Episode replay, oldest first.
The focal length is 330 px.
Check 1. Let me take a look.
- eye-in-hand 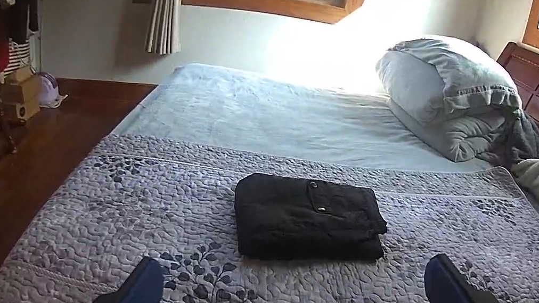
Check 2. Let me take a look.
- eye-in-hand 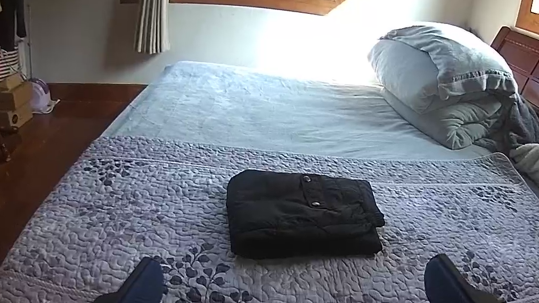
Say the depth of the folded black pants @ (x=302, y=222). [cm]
64.7 centimetres
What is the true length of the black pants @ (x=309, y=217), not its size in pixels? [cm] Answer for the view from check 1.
33.5 centimetres
